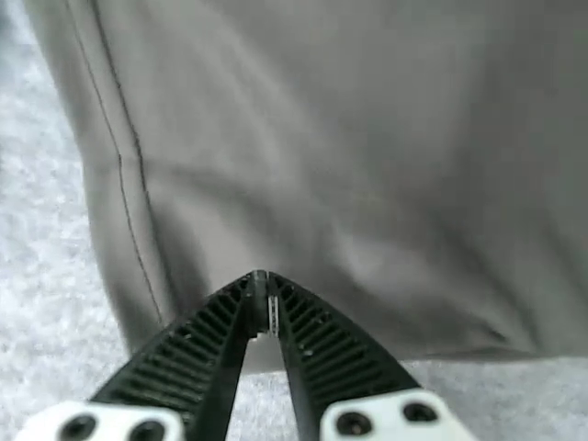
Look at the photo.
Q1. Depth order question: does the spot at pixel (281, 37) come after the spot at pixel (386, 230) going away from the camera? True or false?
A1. False.

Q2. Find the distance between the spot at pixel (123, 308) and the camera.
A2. That's 164 mm.

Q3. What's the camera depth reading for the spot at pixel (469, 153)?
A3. 146 mm from the camera.

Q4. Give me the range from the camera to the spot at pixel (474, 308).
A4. Its depth is about 170 mm.

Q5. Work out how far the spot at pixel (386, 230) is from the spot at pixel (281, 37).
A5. About 78 mm, straight-line.

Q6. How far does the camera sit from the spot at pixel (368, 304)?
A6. Somewhere near 169 mm.

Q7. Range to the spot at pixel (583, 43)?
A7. Its depth is about 132 mm.

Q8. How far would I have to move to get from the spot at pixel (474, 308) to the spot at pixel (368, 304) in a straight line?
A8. Approximately 43 mm.

